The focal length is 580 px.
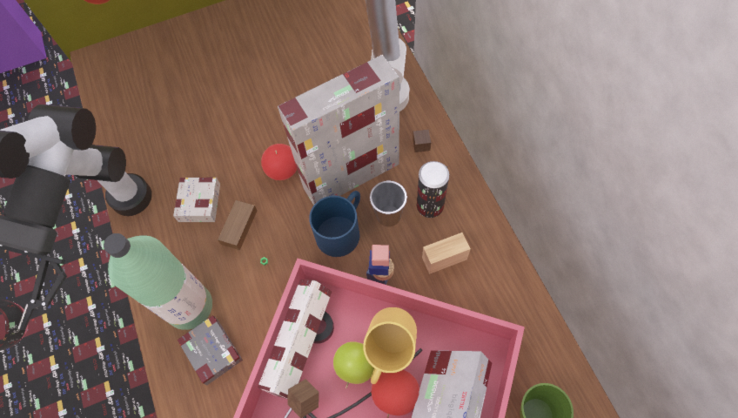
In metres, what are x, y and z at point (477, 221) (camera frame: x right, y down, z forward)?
(0.207, 0.024, 1.118)

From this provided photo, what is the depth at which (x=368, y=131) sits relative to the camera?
1.011 meters

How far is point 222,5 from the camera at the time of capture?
54.32 inches

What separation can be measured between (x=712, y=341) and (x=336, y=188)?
688 millimetres

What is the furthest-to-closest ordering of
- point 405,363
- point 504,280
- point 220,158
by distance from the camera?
point 220,158
point 504,280
point 405,363

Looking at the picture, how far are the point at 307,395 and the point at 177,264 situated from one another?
0.290 meters

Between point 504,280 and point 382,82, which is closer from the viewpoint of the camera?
point 382,82

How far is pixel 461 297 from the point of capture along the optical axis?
1.057 m

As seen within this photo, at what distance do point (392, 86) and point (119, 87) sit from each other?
0.692 m

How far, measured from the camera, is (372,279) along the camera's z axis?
1062 millimetres

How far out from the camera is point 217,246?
3.675 feet

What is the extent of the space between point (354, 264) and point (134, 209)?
443mm

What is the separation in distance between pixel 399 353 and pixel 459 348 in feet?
0.397

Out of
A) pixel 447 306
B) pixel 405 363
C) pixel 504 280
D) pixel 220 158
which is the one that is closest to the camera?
pixel 405 363

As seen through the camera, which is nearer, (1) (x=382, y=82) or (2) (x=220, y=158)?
(1) (x=382, y=82)

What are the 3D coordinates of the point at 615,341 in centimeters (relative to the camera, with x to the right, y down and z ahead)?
(53.6, 28.8, 126.9)

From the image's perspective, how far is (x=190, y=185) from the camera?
114.4cm

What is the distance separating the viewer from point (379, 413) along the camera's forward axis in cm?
97.6

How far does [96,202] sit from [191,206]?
1216 millimetres

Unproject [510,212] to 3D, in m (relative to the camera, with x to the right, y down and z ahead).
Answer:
(0.384, 0.011, 1.586)

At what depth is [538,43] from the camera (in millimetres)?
1110

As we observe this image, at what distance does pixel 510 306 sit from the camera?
104.6cm

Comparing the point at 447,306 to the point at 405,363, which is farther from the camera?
the point at 447,306
